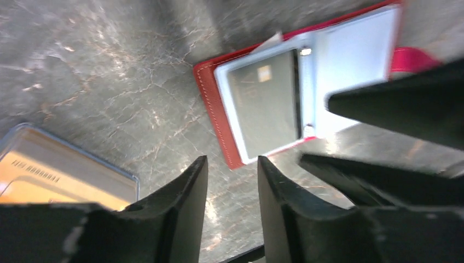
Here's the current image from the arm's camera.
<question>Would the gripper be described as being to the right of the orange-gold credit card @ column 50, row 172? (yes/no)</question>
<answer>Yes.</answer>
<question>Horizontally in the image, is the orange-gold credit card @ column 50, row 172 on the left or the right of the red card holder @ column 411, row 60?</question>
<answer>Left.</answer>
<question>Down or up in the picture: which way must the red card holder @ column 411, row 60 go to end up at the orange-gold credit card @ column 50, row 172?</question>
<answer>Down.</answer>
